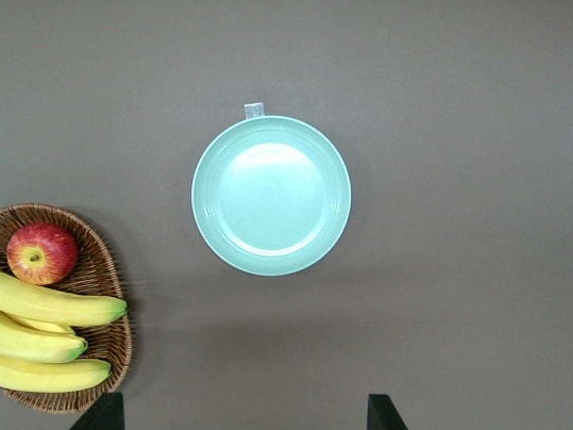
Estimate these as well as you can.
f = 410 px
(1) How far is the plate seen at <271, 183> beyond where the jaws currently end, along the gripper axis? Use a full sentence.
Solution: Ignoring sideways offset, the plate seen at <271, 183> is ahead of the fingertips along the gripper's axis by 37.4 centimeters.
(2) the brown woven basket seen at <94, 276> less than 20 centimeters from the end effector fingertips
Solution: no
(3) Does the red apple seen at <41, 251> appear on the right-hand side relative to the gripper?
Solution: no
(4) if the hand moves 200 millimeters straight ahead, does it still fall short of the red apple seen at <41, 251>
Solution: yes
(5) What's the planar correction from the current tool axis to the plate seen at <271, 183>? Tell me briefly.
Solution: Move 0.7 centimeters right and 11.0 centimeters up.
